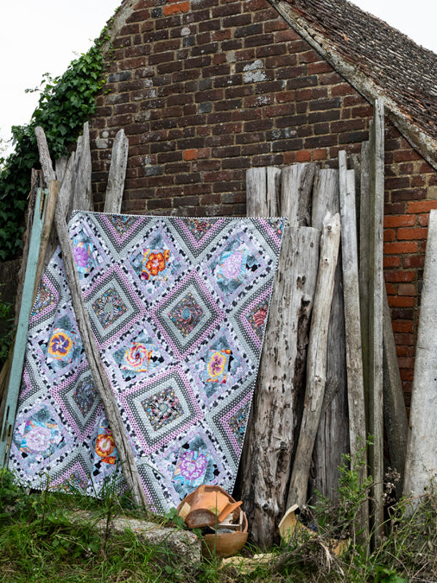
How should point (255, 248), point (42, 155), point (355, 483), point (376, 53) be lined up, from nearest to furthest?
point (355, 483) < point (255, 248) < point (42, 155) < point (376, 53)

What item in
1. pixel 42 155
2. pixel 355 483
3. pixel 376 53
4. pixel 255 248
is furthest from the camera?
pixel 376 53

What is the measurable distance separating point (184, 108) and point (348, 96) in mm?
1459

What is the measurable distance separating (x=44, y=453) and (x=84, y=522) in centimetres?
99

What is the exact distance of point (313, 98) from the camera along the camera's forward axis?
5239 mm

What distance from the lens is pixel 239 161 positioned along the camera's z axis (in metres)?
5.54

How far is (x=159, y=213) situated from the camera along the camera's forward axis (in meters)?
5.89

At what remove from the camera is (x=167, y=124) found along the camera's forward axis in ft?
19.4

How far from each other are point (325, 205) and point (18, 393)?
2.64 m

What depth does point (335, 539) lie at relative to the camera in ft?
13.0

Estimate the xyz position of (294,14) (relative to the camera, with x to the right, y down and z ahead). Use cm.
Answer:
(60, -216, 532)

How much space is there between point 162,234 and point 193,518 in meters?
2.04

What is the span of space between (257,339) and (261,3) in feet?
9.10

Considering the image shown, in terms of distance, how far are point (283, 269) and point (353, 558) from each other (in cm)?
184

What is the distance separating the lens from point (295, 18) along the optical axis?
5309mm

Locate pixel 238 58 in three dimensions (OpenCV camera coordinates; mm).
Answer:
(166, -1908, 5580)

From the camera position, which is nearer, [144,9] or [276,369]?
[276,369]

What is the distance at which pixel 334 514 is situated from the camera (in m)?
3.97

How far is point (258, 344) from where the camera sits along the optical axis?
4.58m

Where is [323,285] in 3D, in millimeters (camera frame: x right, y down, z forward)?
(698, -40, 4553)

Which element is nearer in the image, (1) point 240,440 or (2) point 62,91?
(1) point 240,440

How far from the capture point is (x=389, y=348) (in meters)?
4.68

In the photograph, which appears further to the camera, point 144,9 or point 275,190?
point 144,9
